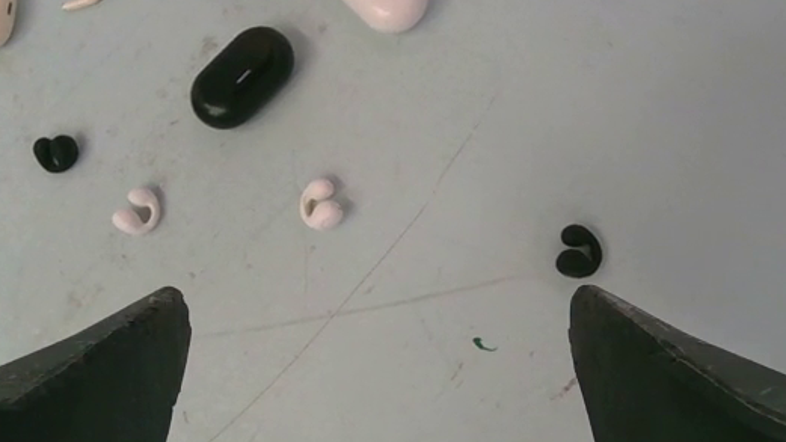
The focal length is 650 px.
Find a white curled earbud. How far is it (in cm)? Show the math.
Pixel: (322, 210)
Edge pixels: (310, 181), (327, 230)
Span in pixels = √((327 - 310)² + (230 - 181)²) = 52 px
True span ≈ 2.9 cm
Distance from the camera = focal length × true span / span in pixels = 650 × 2.9 / 52 = 36.2 cm
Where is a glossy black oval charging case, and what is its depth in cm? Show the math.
Pixel: (246, 71)
Edge pixels: (201, 119), (284, 36)
Span in pixels = √((284 - 201)² + (119 - 36)²) = 117 px
True span ≈ 6.6 cm
Distance from the camera = focal length × true span / span in pixels = 650 × 6.6 / 117 = 36.7 cm
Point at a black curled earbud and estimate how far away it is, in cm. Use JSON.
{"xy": [55, 150], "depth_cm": 37.9}
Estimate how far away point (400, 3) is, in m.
0.357
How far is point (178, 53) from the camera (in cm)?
39.5
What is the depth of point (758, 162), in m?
0.328
